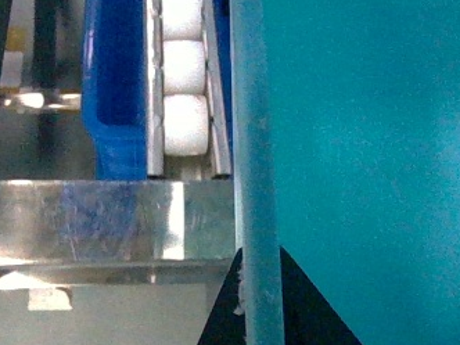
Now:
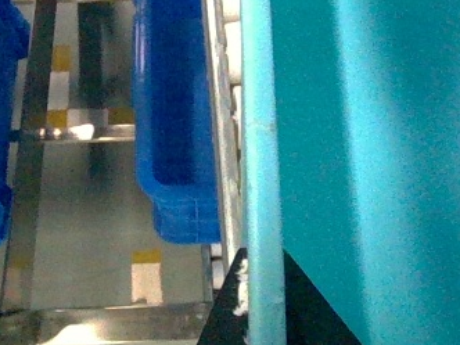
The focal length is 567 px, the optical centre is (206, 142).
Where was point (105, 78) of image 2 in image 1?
[58, 60]
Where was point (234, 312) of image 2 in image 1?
on the gripper
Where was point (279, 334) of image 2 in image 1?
on the gripper
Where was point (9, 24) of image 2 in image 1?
out of view
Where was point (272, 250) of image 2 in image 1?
moved
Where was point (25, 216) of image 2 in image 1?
out of view
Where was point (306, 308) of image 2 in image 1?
on the gripper
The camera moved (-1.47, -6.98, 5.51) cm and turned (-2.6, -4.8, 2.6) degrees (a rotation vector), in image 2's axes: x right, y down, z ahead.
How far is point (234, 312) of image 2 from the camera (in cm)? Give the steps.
Same point in image 1: it moves with the camera, so can't triangulate
Depth ≈ 7.7 cm
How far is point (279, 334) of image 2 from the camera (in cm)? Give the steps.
Same point in image 1: it moves with the camera, so can't triangulate
Depth ≈ 7.3 cm
